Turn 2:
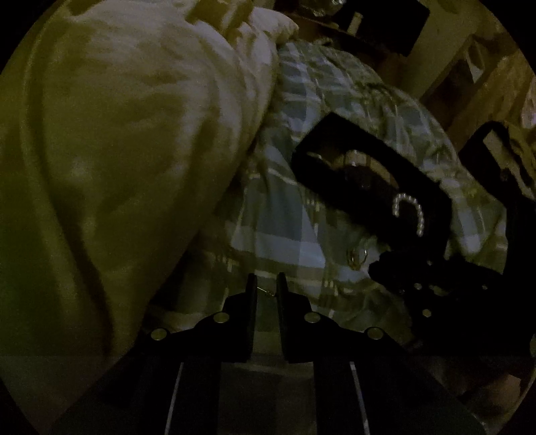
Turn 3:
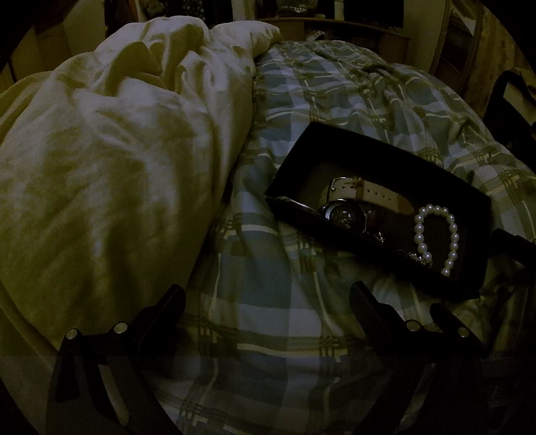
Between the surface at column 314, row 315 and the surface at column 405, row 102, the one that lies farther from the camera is the surface at column 405, row 102.
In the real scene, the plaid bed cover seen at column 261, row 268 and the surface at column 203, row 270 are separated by 0.05 meters, point to point.
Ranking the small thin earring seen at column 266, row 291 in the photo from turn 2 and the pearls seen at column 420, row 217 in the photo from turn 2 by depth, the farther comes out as the pearls.
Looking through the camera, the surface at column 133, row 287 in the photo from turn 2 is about 0.08 meters away.
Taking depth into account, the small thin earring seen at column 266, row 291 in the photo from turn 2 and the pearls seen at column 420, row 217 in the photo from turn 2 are 0.22 meters apart.
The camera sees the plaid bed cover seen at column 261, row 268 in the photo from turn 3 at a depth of 0.15 meters.
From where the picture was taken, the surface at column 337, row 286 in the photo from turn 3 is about 0.16 meters away.
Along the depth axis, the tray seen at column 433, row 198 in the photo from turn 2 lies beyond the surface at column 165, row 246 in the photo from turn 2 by 0.11 meters.
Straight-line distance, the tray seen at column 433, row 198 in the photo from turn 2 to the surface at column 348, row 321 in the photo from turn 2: 0.20 meters.
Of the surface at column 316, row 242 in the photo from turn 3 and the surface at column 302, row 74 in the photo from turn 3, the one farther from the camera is the surface at column 302, row 74 in the photo from turn 3.
